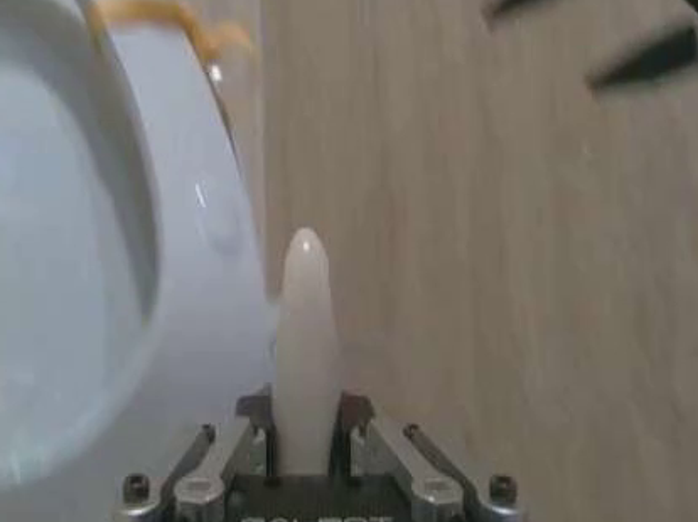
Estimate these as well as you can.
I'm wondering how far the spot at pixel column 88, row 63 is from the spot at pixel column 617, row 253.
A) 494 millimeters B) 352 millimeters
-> A
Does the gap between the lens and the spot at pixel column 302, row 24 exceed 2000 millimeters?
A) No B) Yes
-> A
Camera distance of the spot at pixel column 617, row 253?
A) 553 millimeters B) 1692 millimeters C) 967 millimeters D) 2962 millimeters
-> A
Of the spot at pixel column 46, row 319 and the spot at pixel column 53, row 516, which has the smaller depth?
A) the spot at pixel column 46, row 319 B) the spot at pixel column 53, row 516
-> B
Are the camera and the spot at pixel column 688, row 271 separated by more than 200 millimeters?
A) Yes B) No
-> A
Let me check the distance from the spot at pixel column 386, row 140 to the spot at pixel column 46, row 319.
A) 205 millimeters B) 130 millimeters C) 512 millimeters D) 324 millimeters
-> C
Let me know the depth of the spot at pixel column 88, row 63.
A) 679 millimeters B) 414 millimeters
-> B
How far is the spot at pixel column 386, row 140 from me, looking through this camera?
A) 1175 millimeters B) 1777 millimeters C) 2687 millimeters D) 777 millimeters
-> D
